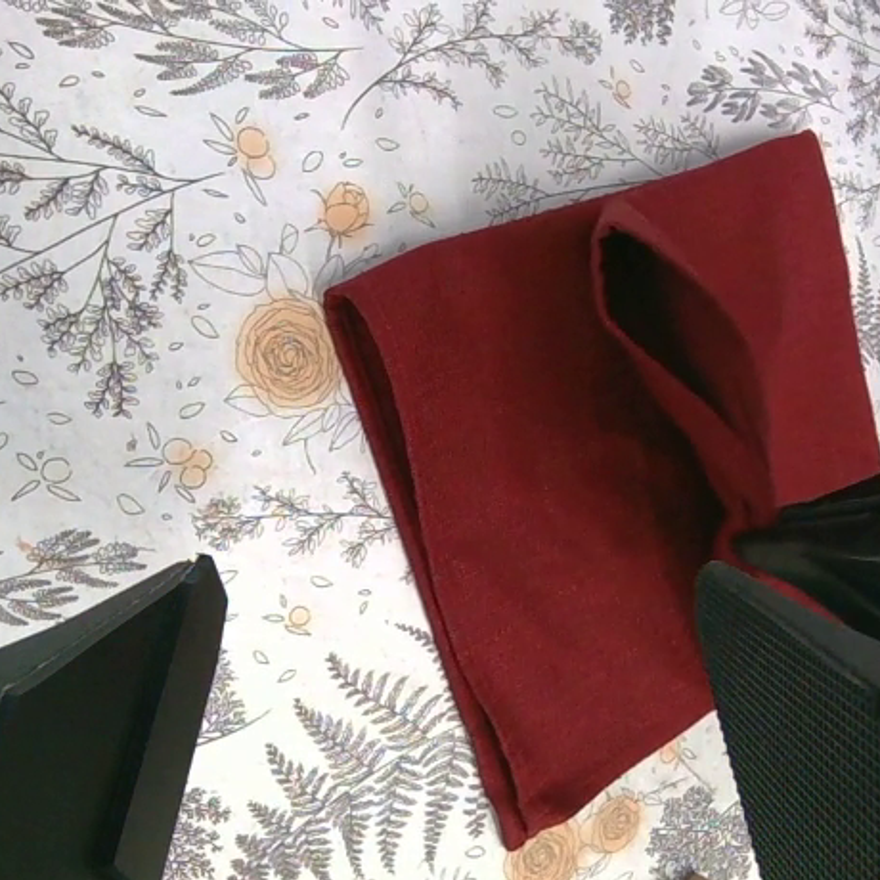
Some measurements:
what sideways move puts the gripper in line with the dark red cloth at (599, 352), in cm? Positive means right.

5.8

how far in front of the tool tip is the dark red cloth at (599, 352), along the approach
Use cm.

17.7

